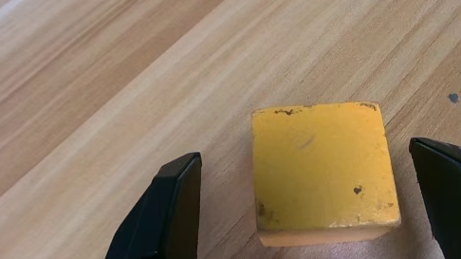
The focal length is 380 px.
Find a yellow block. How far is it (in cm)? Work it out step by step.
Pixel: (324, 188)
Edges: (255, 178), (391, 169)
Size in the image = √((391 - 255)² + (178 - 169)²) = 136 px
Actual size ≈ 3.9 cm
Depth = focal length × actual size / size in the image = 380 × 3.9 / 136 = 10.9 cm
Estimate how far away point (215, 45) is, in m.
0.175
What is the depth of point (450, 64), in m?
0.163
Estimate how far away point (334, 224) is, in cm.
10.3
